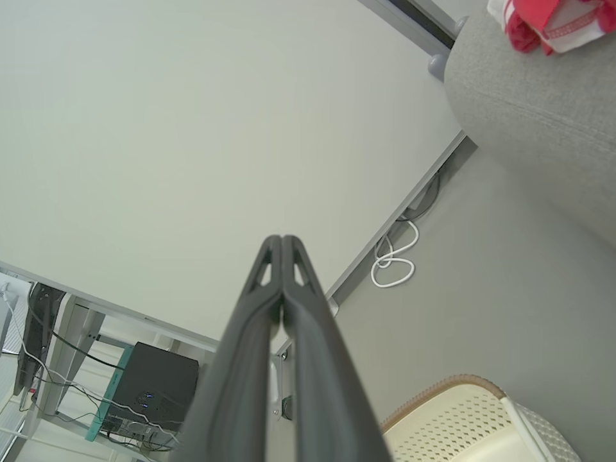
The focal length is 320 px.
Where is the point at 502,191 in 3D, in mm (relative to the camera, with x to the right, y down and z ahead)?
(402, -82, 676)

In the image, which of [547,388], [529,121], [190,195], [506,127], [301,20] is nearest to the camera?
[529,121]

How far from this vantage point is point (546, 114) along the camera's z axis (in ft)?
0.814

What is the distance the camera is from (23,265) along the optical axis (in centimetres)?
78.5

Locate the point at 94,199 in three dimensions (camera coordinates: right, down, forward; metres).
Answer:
(-0.518, -0.075, 0.718)

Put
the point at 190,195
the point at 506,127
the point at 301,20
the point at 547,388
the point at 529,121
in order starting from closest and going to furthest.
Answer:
the point at 529,121
the point at 506,127
the point at 547,388
the point at 301,20
the point at 190,195

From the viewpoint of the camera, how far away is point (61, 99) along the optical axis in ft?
1.960

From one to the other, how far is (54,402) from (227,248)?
127.1 cm

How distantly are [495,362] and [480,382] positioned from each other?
19.4 cm

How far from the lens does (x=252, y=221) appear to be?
799mm

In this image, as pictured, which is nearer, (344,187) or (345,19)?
(345,19)

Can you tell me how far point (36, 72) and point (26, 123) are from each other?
116 mm

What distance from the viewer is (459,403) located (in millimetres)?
445

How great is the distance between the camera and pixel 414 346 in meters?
0.699

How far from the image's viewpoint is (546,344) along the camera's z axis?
0.488 metres

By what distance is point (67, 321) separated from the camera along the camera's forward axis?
1.026 m

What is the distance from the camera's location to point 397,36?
0.626 meters

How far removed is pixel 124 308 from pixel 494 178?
1.035m

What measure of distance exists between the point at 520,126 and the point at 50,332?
1423 mm

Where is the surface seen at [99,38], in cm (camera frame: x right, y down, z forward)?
(-39.9, -36.8, 55.4)

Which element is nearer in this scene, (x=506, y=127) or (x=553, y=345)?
(x=506, y=127)

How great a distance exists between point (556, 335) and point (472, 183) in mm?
383
